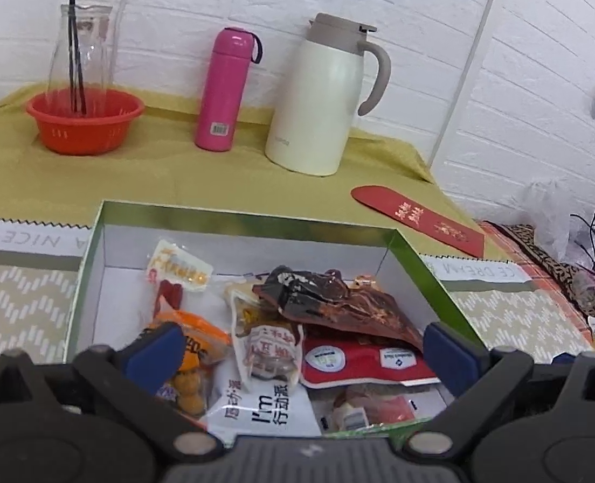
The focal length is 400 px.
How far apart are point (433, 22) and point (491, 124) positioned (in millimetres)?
286

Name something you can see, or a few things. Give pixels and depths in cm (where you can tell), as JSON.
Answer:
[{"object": "dark brown snack pouch", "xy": [340, 302], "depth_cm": 30.8}, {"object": "orange packet", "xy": [195, 340], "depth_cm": 22.6}, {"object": "clear sausage packet", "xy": [268, 334]}, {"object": "red packet", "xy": [367, 361], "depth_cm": 27.5}, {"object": "green box", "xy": [87, 270], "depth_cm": 24.3}]

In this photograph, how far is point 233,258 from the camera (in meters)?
0.358

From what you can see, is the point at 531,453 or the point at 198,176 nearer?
the point at 531,453

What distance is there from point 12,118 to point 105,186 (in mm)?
291

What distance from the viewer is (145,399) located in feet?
0.239

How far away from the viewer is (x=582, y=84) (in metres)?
0.804

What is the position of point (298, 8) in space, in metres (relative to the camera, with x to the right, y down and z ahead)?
(-0.002, -0.394, 0.600)

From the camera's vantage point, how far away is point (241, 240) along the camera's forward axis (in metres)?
0.351

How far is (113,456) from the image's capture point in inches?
2.09

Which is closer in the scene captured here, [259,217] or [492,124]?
[259,217]

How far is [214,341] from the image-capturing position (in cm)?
24.1

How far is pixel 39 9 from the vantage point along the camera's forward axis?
18.90 inches

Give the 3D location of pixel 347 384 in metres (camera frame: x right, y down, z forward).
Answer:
(0.032, 0.094, 0.252)

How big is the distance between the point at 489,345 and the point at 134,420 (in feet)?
1.301

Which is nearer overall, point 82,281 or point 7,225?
point 82,281

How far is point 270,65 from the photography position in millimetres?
649

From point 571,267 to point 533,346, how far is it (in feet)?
1.931
